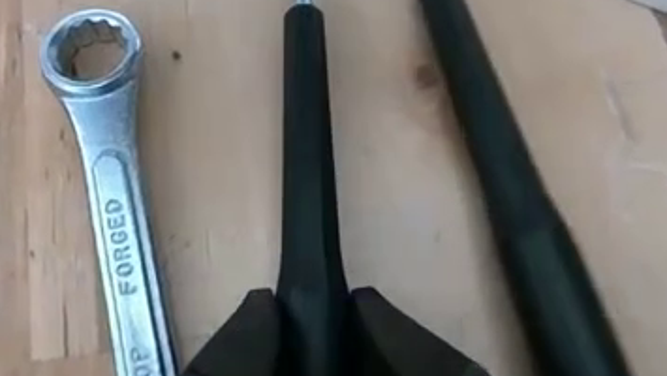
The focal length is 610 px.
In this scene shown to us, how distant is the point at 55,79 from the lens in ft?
0.294

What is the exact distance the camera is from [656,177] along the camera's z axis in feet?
0.328

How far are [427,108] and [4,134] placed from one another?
69 millimetres

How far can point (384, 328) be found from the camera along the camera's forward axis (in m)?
0.086

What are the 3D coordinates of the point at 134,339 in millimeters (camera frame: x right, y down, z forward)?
(-28, 21, 82)

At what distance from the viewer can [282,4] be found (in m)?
0.100

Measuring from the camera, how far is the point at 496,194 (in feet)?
0.287

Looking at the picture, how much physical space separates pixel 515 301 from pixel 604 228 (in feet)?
0.066

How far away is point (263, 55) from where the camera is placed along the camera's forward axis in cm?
9.8

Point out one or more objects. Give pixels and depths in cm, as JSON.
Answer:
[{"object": "silver wrench", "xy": [111, 224], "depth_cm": 8.6}]

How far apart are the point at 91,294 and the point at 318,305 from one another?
0.113ft

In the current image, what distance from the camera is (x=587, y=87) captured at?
3.95 inches

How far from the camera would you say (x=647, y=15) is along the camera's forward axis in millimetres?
108

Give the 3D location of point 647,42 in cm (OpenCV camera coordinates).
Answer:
(5.0, -2.4, 10.7)

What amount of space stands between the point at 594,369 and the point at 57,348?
0.073m
